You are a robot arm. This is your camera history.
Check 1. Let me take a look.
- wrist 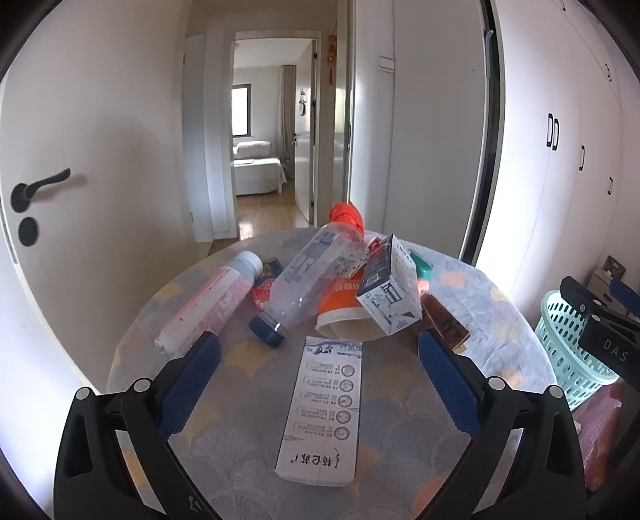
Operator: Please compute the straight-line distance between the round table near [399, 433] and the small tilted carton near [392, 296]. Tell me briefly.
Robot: About 4.8 in.
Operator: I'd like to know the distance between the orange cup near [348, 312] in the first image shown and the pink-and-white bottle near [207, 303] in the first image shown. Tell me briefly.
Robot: Straight line: 5.7 in.
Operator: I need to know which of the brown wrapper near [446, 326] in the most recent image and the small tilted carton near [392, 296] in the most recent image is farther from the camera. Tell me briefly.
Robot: The brown wrapper, it's more distant.
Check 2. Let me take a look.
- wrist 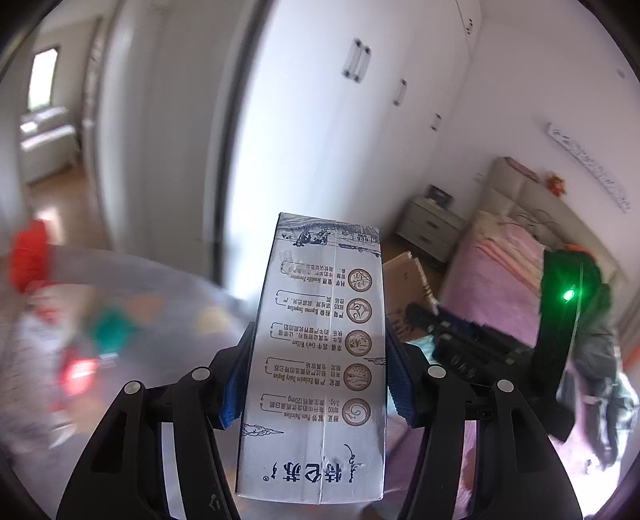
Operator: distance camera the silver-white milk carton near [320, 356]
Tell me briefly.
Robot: It's about 3.4 in away.
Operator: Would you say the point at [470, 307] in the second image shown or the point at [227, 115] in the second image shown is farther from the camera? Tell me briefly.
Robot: The point at [470, 307] in the second image shown is further away.
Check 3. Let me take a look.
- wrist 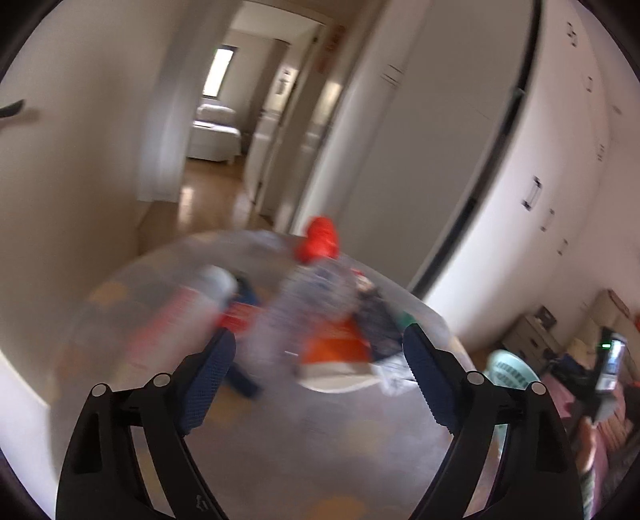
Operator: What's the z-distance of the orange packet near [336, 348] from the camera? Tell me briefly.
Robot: Close to 9.2 in.
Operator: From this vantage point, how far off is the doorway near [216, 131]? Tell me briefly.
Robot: Around 113.4 in.
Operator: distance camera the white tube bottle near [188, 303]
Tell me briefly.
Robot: The camera is 7.6 in from the white tube bottle near [188, 303].
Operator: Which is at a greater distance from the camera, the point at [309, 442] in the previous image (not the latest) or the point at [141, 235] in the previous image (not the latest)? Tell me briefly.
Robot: I'd go with the point at [141, 235] in the previous image (not the latest).
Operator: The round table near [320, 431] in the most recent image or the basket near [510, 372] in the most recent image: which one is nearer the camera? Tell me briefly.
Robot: It's the round table.
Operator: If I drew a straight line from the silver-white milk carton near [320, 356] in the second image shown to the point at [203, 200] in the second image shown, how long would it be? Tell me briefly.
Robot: They're about 20.0 in apart.
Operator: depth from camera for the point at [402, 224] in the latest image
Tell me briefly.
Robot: Estimated at 30.2 in.
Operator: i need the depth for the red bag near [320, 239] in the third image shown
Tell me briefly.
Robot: It's roughly 15.2 in from the lens.
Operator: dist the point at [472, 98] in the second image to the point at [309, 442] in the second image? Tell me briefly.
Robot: Close to 93.3 in.
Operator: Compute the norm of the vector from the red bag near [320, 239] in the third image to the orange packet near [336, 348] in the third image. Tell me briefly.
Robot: 7.7 in or so.
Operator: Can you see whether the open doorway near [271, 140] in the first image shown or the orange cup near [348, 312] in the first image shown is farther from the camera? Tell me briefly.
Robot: My answer is the open doorway.
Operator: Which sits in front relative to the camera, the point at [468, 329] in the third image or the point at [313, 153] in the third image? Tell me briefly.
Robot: The point at [313, 153] in the third image, I think.
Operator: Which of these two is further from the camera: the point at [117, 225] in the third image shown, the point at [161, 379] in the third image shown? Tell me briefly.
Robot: That's the point at [117, 225] in the third image shown.
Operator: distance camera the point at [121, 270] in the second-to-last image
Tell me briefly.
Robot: Estimated at 9.3 in.
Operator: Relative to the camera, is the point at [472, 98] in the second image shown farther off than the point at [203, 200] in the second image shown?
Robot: Yes.
